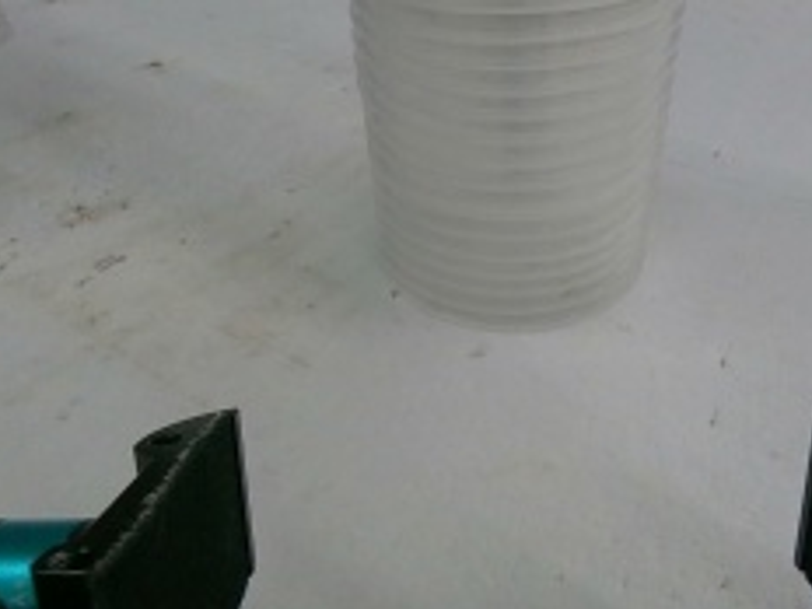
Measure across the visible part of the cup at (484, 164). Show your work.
Actual size ~ 6.4 cm
Edge pixels: (372, 164), (656, 164)
Size in pixels = 656 - 372 = 284 px
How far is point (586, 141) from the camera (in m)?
0.15
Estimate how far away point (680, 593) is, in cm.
13.3
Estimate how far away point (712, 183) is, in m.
0.23
